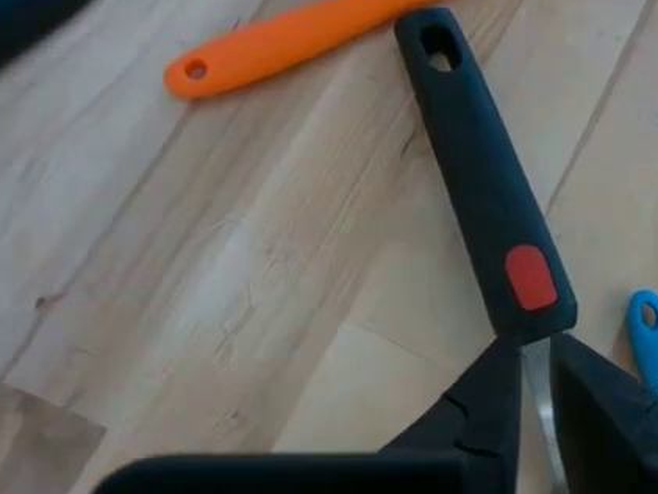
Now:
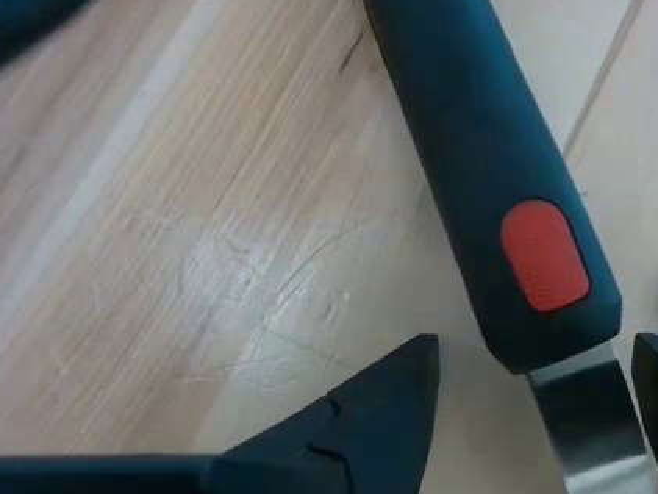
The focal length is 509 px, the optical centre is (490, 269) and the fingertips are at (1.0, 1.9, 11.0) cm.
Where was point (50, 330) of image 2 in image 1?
[224, 311]
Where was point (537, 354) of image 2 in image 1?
[524, 336]
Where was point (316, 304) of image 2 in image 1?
[382, 304]
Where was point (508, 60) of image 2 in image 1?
[509, 150]
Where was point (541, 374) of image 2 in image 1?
[527, 348]
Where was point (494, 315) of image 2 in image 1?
[498, 312]
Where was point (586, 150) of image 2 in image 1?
[562, 207]
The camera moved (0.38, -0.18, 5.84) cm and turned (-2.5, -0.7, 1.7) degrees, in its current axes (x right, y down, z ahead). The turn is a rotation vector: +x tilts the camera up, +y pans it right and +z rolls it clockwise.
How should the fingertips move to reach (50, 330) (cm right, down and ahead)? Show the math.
Match in image 1: (224, 311)
Lens distortion: small
Without the rotation = (224, 311) rotated by (2.5, 0.7, -1.7) degrees = (234, 296)
Parallax in x = 234 − 50 = 184 px
Pixels from centre = 234 − 490 = -256 px
Depth = (focal length × move right − pixels from centre × move ahead) ÷ parallax = (509 × 0.38 − (-256) × 5.84) ÷ 184 = (193.42 − (-1495.04)) ÷ 184 = 1688.46 ÷ 184 = 9.2 cm
Right of the camera ≈ -8.1 cm
Down from the camera ≈ 1.1 cm
From the fingertips = (right, down, depth) − fingertips = (-8.1, 1.1, 9.2) − (1.0, 1.9, 11.0) = (-9.1, -0.8, -1.8) cm
Would closing now pinch that exact spot? no
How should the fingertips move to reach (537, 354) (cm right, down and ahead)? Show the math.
Match in image 1: (524, 336)
Lens distortion: small
Without the rotation = (524, 336) rotated by (2.5, 0.7, -1.7) degrees = (532, 312)
Parallax in y = 312 − 354 = -42 px
Pixels from centre = 312 − 269 = 43 px
Depth = (focal length × move down − pixels from centre × move ahead) ÷ parallax = (509 × (-0.18) − 43 × 5.84) ÷ (-42) = (-91.62 − 251.12) ÷ (-42) = -342.74 ÷ (-42) = 8.2 cm
Right of the camera = (x − centre x) × depth ÷ focal length = (537 − 490) × 8.2 ÷ 509 = 0.8 cm
Down from the camera = (y − centre y) × depth ÷ focal length = (354 − 269) × 8.2 ÷ 509 = 1.4 cm
From the fingertips = (right, down, depth) − fingertips = (0.8, 1.4, 8.2) − (1.0, 1.9, 11.0) = (-0.2, -0.5, -2.8) cm
Would closing now pinch that exact spot? maybe
